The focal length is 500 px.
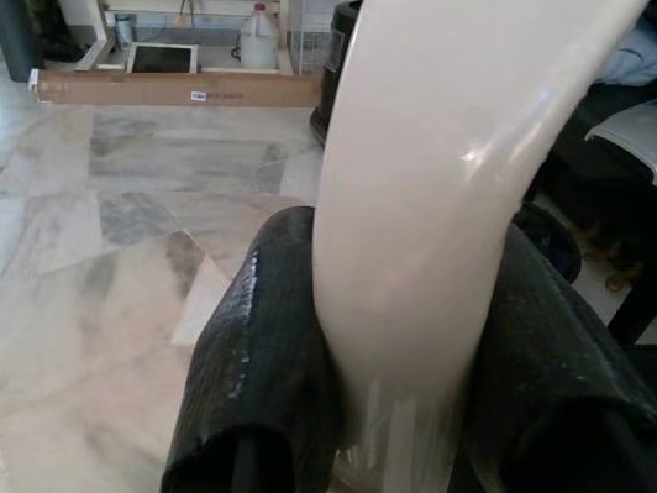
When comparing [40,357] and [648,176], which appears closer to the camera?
[648,176]

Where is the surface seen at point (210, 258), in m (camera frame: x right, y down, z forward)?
(-0.262, 0.027, 1.106)

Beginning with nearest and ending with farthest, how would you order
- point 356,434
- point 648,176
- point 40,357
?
point 356,434
point 648,176
point 40,357

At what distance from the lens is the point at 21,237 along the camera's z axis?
1.111m

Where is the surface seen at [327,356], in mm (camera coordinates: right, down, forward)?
(0, 14, 64)

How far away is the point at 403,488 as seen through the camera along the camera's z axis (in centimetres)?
7.1

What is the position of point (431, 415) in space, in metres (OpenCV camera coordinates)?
(0.013, 0.022, 0.066)

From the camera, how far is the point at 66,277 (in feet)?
3.375

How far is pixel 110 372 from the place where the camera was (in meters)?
0.867

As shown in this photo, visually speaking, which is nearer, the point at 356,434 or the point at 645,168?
the point at 356,434

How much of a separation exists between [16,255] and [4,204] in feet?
0.695

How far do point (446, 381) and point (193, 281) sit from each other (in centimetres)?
103.1

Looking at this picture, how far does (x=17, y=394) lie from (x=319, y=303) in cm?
95.1

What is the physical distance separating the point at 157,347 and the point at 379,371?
924mm

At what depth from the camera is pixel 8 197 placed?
1221 millimetres

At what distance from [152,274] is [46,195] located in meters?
0.425

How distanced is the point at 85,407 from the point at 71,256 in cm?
39.0

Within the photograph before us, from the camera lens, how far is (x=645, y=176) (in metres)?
0.673

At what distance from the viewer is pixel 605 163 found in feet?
2.454

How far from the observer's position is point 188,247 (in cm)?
113.0

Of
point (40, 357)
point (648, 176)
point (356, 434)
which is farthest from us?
point (40, 357)

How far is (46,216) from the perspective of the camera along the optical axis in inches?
46.23
